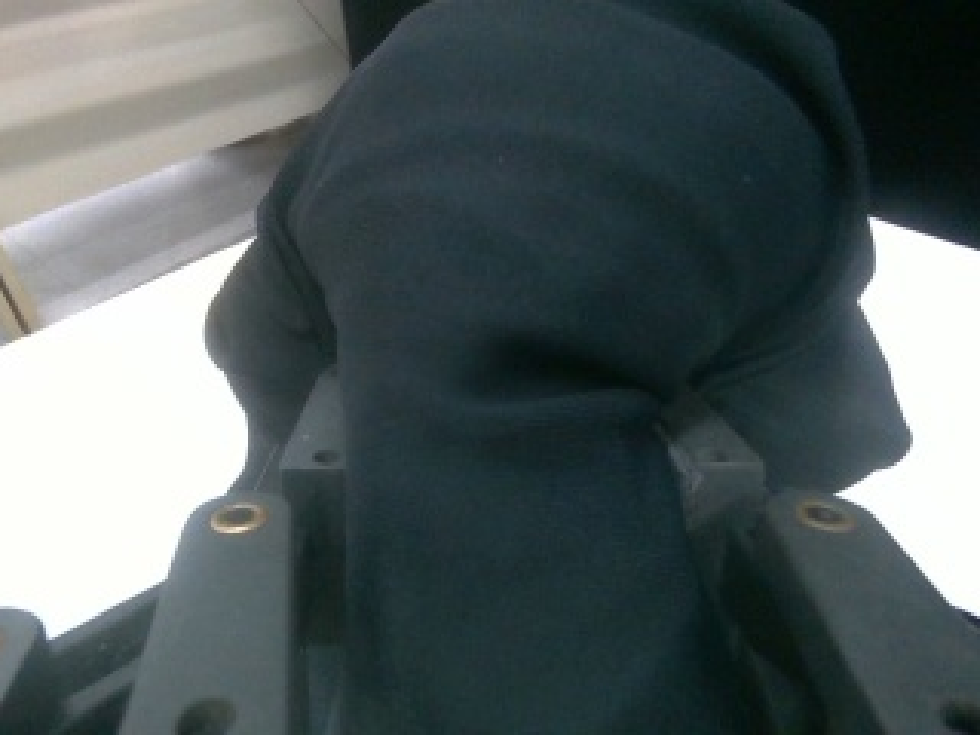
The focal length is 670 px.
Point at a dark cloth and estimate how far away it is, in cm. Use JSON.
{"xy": [561, 243], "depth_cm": 7.6}
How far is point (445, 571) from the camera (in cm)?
7.2
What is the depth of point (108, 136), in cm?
133.4
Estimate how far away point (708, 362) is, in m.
0.091
